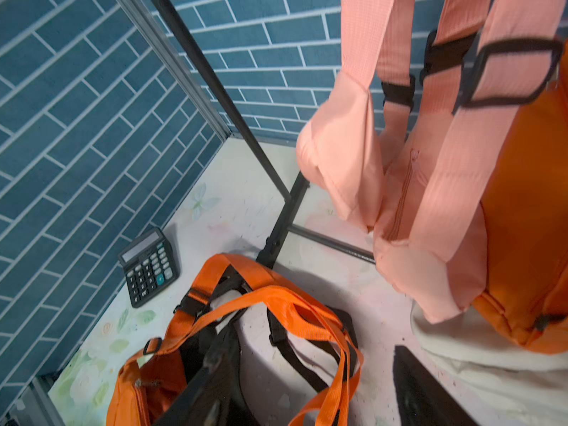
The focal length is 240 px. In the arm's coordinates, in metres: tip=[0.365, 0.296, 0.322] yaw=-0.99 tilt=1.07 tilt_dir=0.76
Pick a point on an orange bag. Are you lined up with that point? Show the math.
Orange bag: at (139, 404)
Spot straight below the gripper: (371, 381)
Offset right in the image: about -0.294 m
Offset up in the image: about -0.028 m
Image right, in the arm's axes = (cos(yaw), sin(yaw)) = (cos(-0.99), sin(-0.99)) = (0.549, -0.836)
Image up, in the arm's axes = (-sin(yaw), cos(yaw)) = (0.836, 0.549)
Move = offset right * image right + offset up * image up = -0.294 * (0.549, -0.836) + (-0.028) * (0.836, 0.549) = (-0.185, 0.230) m
Goal = tip + move = (0.365, 0.296) + (-0.185, 0.230) = (0.180, 0.526) m
Distance to move = sqrt((-0.185)^2 + 0.230^2) = 0.295 m
Lined up (within 0.02 m)? 0.295 >= 0.02, so no
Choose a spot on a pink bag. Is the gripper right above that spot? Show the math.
Pink bag: at (444, 169)
Spot straight below the gripper: (371, 381)
Offset right in the image: about 0.082 m
Offset up in the image: about 0.101 m
Image right, in the arm's axes = (cos(yaw), sin(yaw)) = (cos(-0.99), sin(-0.99)) = (0.549, -0.836)
Image up, in the arm's axes = (-sin(yaw), cos(yaw)) = (0.836, 0.549)
Move = offset right * image right + offset up * image up = 0.082 * (0.549, -0.836) + 0.101 * (0.836, 0.549) = (0.129, -0.013) m
Goal = tip + move = (0.365, 0.296) + (0.129, -0.013) = (0.494, 0.283) m
Distance to move = sqrt(0.129^2 + (-0.013)^2) = 0.130 m
Lined up (within 0.02 m)? 0.130 >= 0.02, so no
